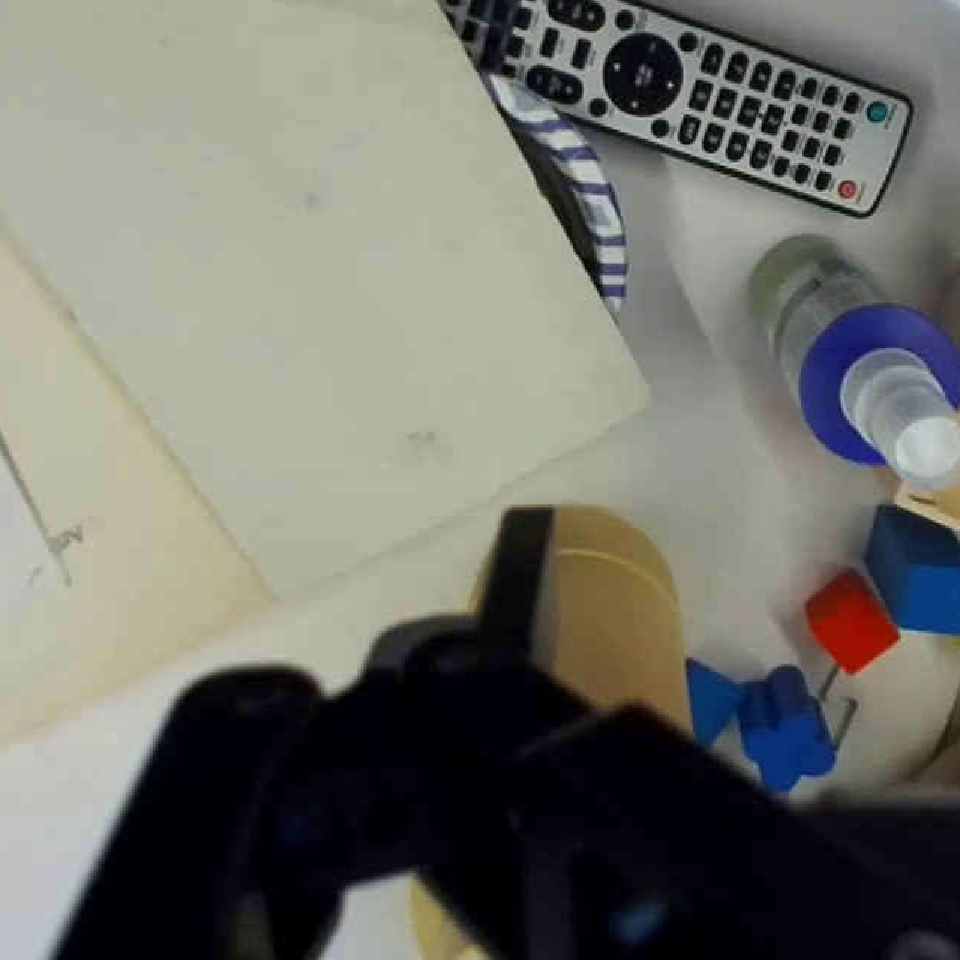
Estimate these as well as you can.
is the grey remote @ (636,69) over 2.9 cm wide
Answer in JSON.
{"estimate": true}
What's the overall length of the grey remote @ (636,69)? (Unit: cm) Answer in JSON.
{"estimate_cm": 18.3}
